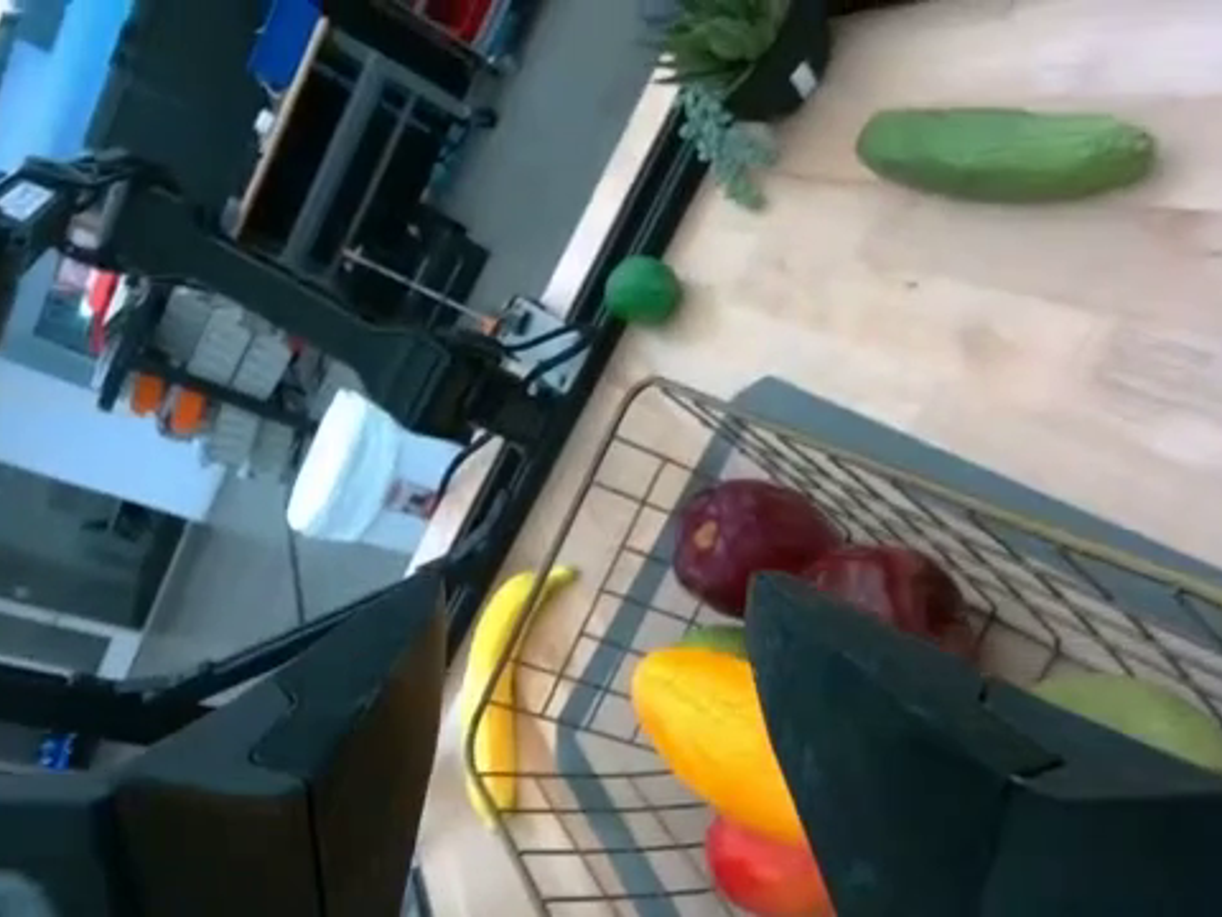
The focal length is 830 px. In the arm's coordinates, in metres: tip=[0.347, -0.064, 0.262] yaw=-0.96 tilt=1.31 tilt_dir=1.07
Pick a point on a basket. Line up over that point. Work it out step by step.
Basket: at (1080, 607)
Spot straight below the gripper: right of the image
Error right in the image ≈ -0.047 m
Error up in the image ≈ 0.101 m
Image right, in the arm's axes = (cos(yaw), sin(yaw)) = (cos(-0.96), sin(-0.96)) = (0.574, -0.819)
Image up, in the arm's axes = (-sin(yaw), cos(yaw)) = (0.819, 0.574)
Move = error right × image right + error up × image up = -0.047 × (0.574, -0.819) + 0.101 × (0.819, 0.574) = (0.056, 0.096) m
Target = tip + move = (0.347, -0.064) + (0.056, 0.096) = (0.403, 0.032) m
Distance to move = √(0.056² + 0.096²) = 0.111 m
Lined up already (within 0.02 m)? 0.111 ≥ 0.02, so no
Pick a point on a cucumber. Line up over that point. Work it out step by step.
Cucumber: at (973, 154)
Spot straight below the gripper: right of the image
Error right in the image ≈ 0.013 m (measured in the arm's xy plane; from this camera angle, the point appears left of the landing spot)
Error up in the image ≈ 0.303 m
Image right, in the arm's axes = (cos(yaw), sin(yaw)) = (cos(-0.96), sin(-0.96)) = (0.574, -0.819)
Image up, in the arm's axes = (-sin(yaw), cos(yaw)) = (0.819, 0.574)
Move = error right × image right + error up × image up = 0.013 × (0.574, -0.819) + 0.303 × (0.819, 0.574) = (0.256, 0.163) m
Target = tip + move = (0.347, -0.064) + (0.256, 0.163) = (0.603, 0.099) m
Distance to move = √(0.256² + 0.163²) = 0.303 m
Lined up already (within 0.02 m)? 0.303 ≥ 0.02, so no
